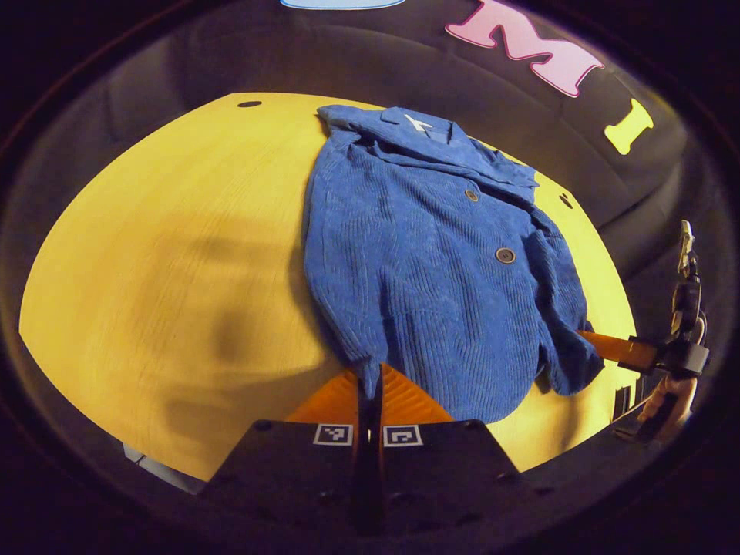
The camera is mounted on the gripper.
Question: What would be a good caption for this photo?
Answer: A blue corduroy jacket lies on a yellow table as robot grippers hold its edges.

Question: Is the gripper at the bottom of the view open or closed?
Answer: Closed, or nearly so

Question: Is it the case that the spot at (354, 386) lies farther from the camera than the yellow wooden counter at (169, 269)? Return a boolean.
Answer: false

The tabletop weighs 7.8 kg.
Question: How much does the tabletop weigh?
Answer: 7.8 kg

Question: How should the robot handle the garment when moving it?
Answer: Grip it gently by the fabric and lift it slowly, keeping clear of the buttons so nothing snags or tears.

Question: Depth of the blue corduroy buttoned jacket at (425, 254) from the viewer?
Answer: ~22 cm

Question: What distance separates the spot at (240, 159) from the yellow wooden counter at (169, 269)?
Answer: ~18 cm

